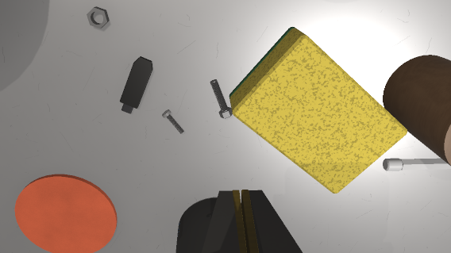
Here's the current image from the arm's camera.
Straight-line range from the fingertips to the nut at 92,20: 7.8 inches.
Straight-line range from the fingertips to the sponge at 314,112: 6.2 inches.
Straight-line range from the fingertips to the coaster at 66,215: 10.4 inches.
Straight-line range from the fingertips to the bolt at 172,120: 7.2 inches.
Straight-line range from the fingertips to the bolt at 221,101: 6.8 inches.
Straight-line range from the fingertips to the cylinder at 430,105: 7.1 inches.
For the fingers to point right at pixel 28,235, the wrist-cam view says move down.
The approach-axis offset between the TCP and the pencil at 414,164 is 6.7 inches.
